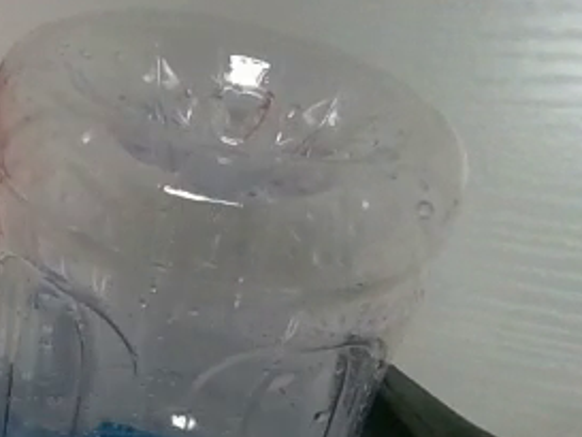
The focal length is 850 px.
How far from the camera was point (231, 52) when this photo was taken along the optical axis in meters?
0.241

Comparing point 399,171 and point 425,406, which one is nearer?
point 425,406

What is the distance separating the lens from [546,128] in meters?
0.227

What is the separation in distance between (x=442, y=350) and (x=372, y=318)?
2.3cm

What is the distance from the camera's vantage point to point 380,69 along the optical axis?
23.8cm

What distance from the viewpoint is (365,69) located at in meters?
0.238

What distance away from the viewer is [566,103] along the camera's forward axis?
22.6 centimetres

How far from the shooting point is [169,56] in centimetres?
24.1

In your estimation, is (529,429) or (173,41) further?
(173,41)

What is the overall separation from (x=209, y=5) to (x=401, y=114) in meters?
0.066

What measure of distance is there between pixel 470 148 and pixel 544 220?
0.027m

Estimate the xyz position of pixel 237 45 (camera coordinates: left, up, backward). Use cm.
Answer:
(1.6, 4.9, -24.2)

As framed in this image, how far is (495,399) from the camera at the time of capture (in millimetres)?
226

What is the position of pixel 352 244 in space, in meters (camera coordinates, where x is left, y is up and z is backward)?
(-0.015, -0.007, -0.217)

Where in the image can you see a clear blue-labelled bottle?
(214,284)

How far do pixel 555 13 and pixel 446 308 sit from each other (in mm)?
81

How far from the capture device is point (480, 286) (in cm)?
22.8
